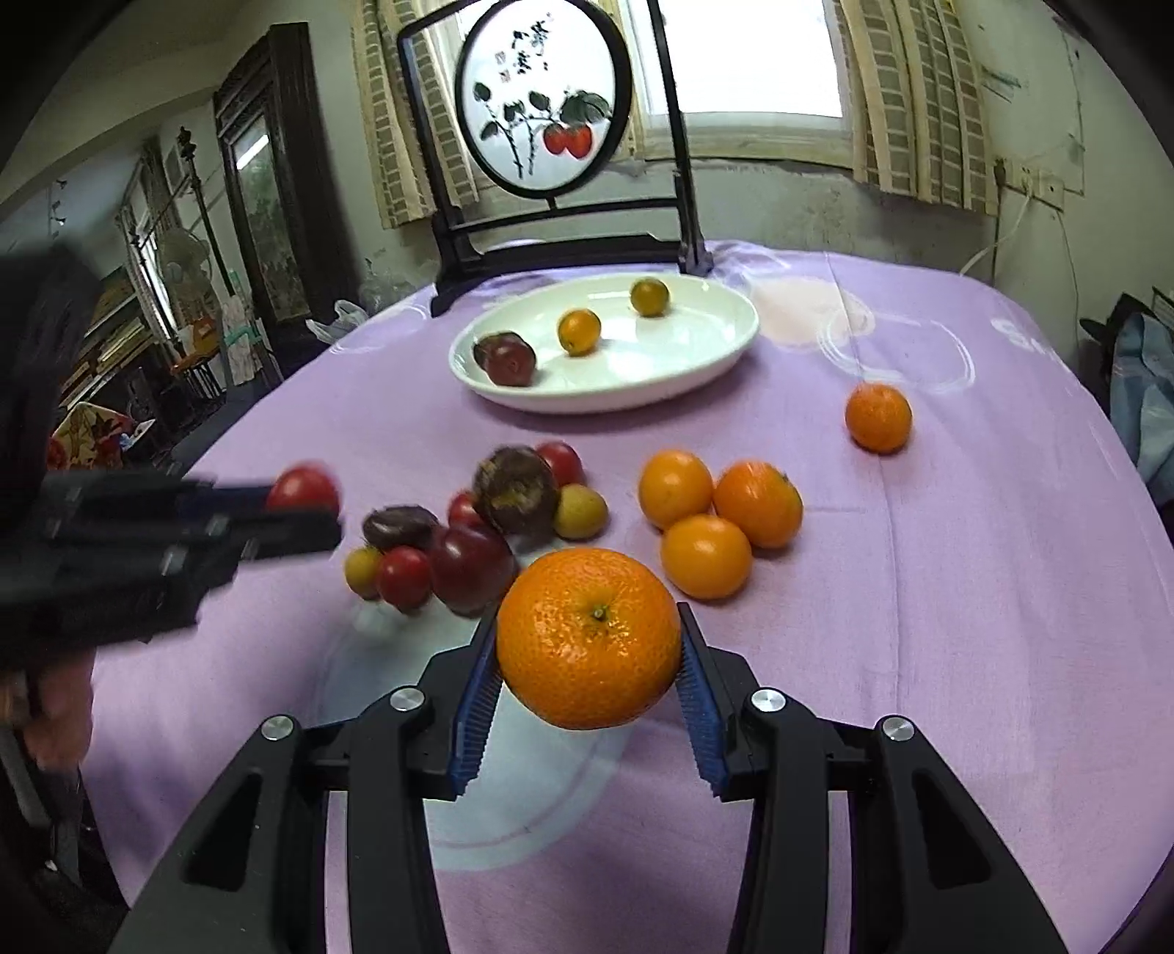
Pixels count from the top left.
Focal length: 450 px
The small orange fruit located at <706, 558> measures 3.8 centimetres across.
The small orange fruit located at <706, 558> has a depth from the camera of 17.5 centimetres.
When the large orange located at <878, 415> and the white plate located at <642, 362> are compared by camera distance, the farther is the white plate.
